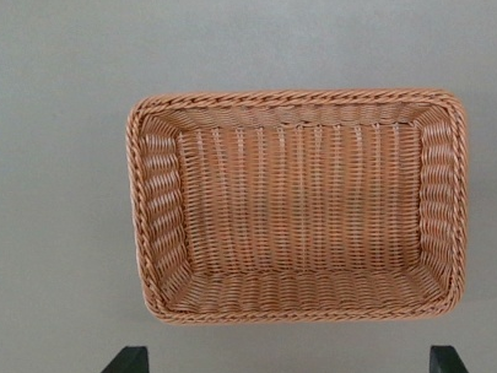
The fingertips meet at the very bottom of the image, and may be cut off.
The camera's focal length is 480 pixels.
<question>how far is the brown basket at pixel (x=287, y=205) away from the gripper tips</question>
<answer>38.2 cm</answer>
